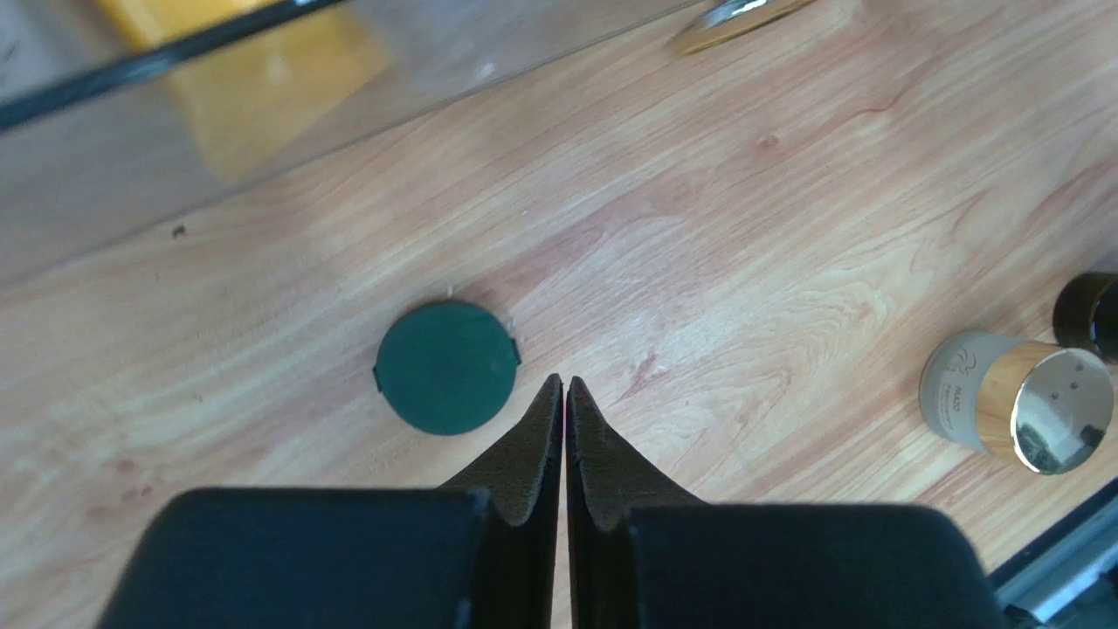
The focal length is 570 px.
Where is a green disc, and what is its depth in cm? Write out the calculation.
Location: (448, 359)
Edges: (391, 405), (503, 328)
Size in the image = √((503 - 391)² + (405 - 328)²) = 136 px
Real size ≈ 5.1 cm
Distance = focal length × real size / size in the image = 570 × 5.1 / 136 = 21.4 cm
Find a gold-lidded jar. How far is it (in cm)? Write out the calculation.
Location: (1015, 391)
Edges: (1005, 460), (1027, 340)
Size in the image = √((1027 - 1005)² + (460 - 340)²) = 122 px
Real size ≈ 5.2 cm
Distance = focal length × real size / size in the image = 570 × 5.2 / 122 = 24.3 cm
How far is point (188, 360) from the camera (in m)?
0.200
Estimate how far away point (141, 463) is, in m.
0.201
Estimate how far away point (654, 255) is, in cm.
23.4
